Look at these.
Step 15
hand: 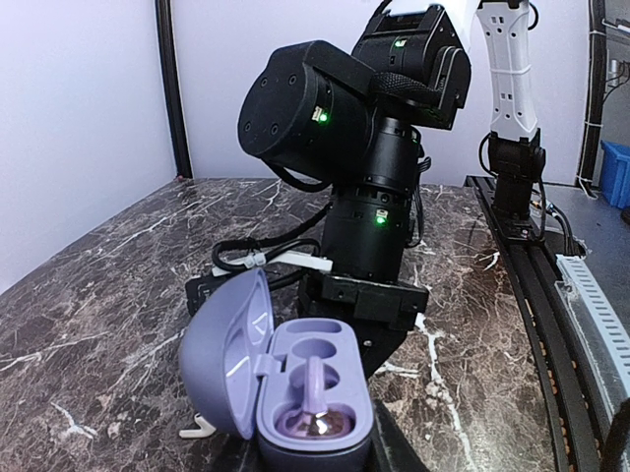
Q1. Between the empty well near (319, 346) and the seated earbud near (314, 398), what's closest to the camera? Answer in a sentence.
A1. The seated earbud is closest.

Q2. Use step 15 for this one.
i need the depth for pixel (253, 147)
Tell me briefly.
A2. 16.9 centimetres, roughly.

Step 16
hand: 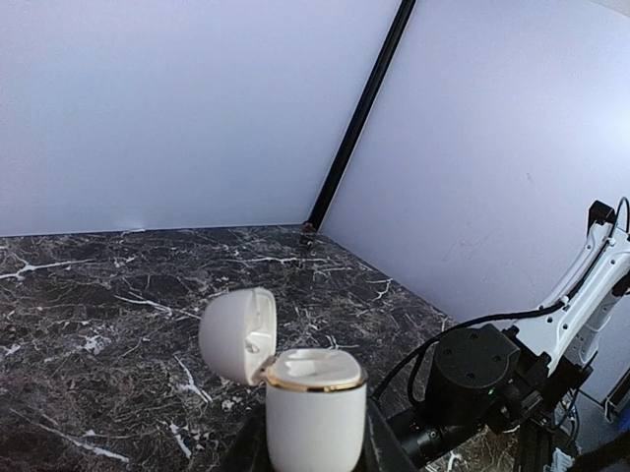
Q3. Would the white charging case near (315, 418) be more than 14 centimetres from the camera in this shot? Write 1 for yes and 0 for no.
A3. 0

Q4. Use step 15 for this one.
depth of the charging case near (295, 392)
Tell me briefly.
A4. Looks like 7.5 centimetres.

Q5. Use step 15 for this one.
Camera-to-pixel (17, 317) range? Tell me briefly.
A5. 33.2 centimetres.

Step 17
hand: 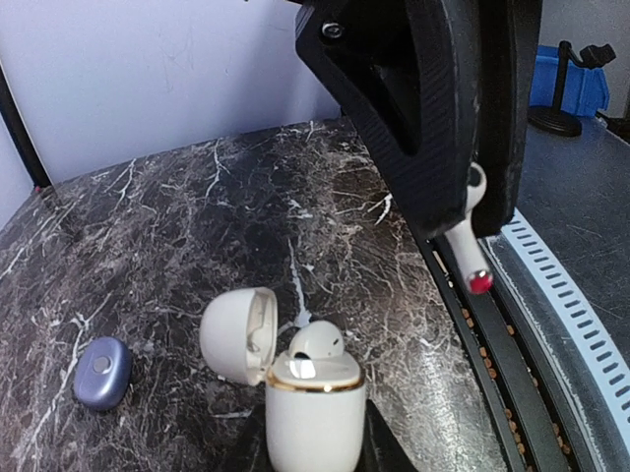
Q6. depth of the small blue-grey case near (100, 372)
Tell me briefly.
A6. Close to 20.6 centimetres.

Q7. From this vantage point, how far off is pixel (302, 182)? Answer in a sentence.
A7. It's 41.4 centimetres away.

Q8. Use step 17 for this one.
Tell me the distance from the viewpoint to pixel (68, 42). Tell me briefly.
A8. Roughly 47.7 centimetres.

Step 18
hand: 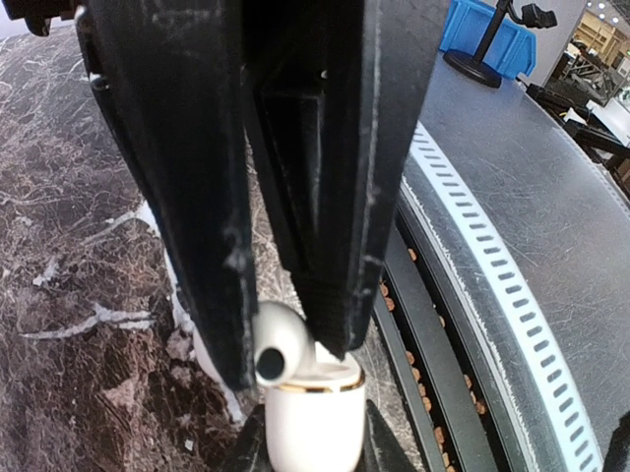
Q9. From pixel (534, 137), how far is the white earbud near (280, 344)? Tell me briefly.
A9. Approximately 47.6 centimetres.

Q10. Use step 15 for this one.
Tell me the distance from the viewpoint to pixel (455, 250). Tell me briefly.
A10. Estimated at 41.9 centimetres.

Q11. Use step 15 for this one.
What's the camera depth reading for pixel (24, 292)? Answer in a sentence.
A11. I'd estimate 38.4 centimetres.

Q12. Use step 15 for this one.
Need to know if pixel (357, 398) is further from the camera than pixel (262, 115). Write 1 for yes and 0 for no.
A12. 0

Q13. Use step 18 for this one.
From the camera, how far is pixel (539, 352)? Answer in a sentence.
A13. I'd estimate 17.2 centimetres.

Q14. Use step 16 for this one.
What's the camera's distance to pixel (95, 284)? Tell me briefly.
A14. 38.5 centimetres.

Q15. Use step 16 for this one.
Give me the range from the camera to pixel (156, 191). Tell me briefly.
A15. Approximately 59.0 centimetres.

